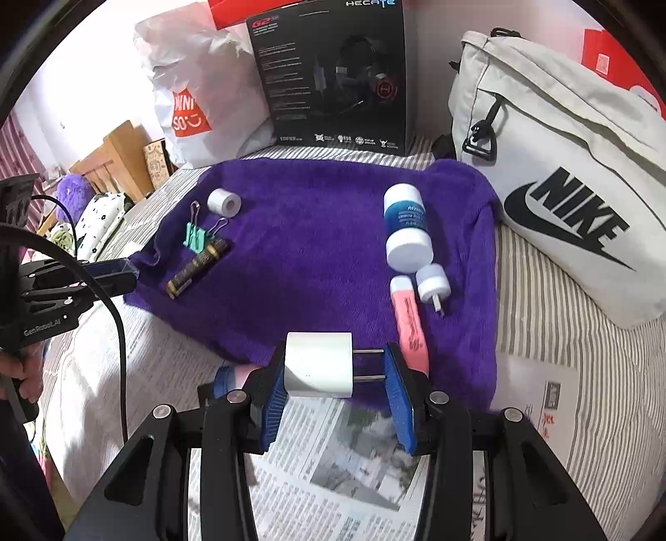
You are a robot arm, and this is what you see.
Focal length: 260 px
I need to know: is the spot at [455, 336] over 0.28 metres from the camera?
no
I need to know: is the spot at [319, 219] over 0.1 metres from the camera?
yes
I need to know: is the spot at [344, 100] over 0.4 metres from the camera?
no
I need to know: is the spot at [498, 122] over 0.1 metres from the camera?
yes
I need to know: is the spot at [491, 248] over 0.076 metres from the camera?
yes
